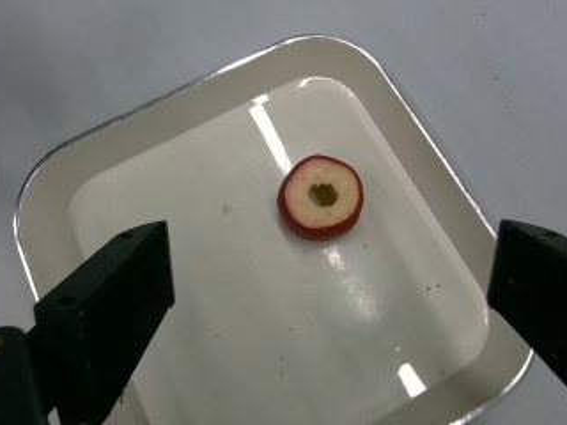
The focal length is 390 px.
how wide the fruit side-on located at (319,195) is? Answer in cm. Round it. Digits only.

3

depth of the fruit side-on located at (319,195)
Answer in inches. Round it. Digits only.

5

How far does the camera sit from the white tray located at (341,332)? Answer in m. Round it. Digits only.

0.14

